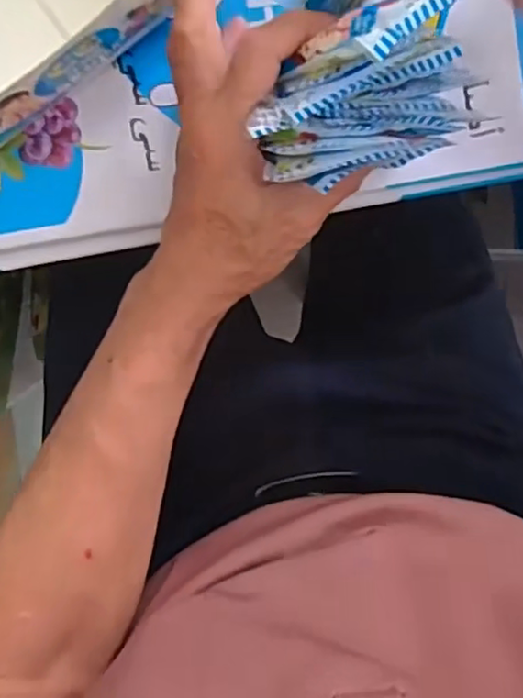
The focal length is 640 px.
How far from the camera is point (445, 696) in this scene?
0.243m

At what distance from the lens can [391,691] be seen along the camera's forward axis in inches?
9.79

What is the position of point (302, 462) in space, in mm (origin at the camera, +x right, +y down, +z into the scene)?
(26, 71, 411)

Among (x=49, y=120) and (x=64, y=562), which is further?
(x=49, y=120)

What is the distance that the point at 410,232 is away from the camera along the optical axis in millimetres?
470

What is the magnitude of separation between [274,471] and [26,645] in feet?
0.535

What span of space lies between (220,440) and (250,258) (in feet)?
0.448

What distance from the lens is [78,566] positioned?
12.47 inches

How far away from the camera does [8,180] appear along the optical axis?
0.353 metres

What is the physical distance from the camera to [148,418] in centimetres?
32.1

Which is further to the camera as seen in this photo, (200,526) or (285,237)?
(200,526)

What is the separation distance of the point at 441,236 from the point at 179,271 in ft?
0.773

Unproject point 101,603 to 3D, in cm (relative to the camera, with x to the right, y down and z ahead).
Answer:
(-7.8, 12.4, 32.8)

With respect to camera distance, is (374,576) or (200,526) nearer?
(374,576)

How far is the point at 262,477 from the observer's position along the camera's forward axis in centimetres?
40.4

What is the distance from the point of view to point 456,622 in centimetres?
28.8

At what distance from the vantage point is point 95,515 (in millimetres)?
317

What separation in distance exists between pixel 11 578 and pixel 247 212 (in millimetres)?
201

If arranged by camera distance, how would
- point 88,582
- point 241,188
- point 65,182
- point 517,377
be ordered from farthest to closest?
point 517,377
point 65,182
point 88,582
point 241,188

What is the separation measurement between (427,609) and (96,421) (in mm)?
175

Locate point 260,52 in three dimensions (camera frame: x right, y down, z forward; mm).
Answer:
(-1, -129, 270)

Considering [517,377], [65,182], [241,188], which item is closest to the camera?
[241,188]
